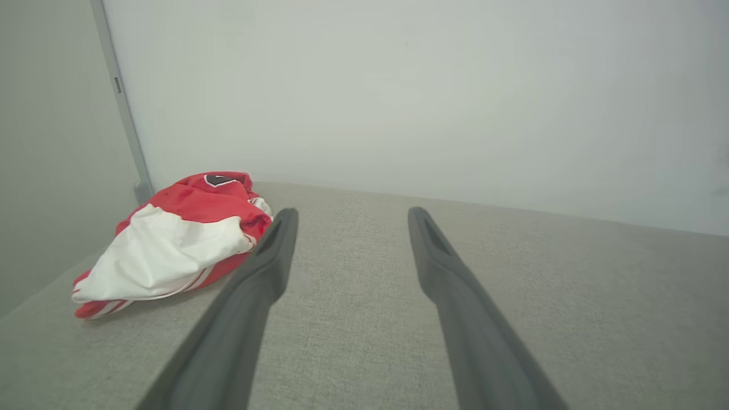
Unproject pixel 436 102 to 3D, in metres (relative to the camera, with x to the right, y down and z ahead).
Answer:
(0.162, -0.203, 0.607)

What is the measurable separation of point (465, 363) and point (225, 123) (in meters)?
0.78

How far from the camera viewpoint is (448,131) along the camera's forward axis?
62.8 cm

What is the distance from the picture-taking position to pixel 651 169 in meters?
0.60

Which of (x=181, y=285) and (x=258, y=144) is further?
(x=258, y=144)

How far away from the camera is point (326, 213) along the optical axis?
0.42m

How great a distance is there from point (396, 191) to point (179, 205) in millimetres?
478

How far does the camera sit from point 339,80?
0.62 metres

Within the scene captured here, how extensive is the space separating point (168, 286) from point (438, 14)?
61.8 centimetres

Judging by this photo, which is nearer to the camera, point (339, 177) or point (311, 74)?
point (311, 74)

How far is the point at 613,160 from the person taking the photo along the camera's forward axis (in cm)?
60.2

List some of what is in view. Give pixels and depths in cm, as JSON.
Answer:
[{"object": "garment", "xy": [181, 237], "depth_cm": 25.7}]

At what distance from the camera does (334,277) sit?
299 mm

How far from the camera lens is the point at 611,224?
44.3cm

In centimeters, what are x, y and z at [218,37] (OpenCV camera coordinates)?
(-32.2, -35.6, 61.6)

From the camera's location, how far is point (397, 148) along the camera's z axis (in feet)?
2.18

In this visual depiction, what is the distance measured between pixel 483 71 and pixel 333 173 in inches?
16.10

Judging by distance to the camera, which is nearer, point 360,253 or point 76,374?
point 76,374
